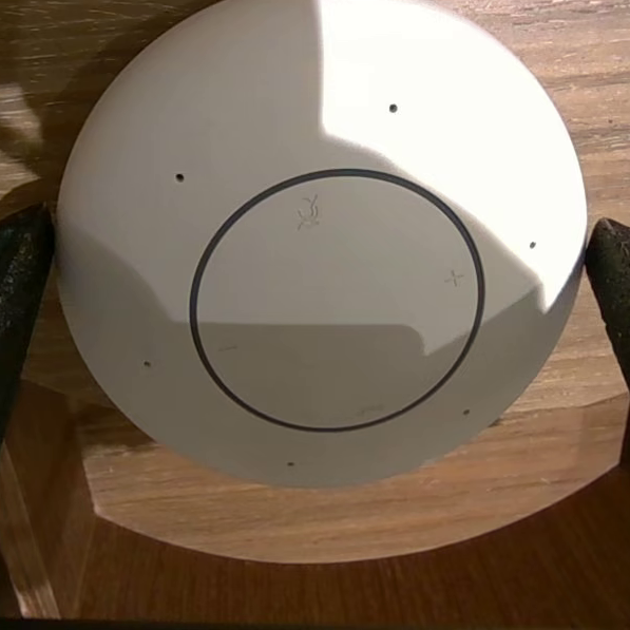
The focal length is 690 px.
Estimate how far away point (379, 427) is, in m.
0.120
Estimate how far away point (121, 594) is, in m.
0.272
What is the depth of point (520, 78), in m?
0.108
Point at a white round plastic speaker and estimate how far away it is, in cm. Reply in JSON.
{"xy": [321, 209], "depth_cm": 10.6}
